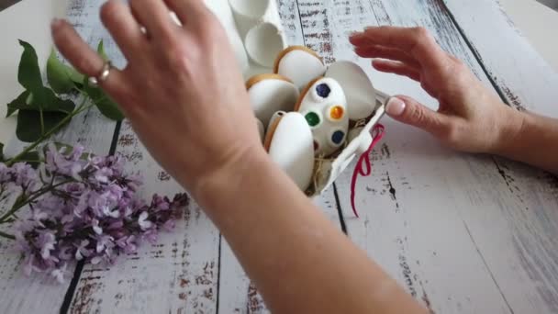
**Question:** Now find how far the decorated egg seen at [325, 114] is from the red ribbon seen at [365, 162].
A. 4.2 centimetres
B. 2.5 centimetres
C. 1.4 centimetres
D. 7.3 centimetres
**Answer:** D

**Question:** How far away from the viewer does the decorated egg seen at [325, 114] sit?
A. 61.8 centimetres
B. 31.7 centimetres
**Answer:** A

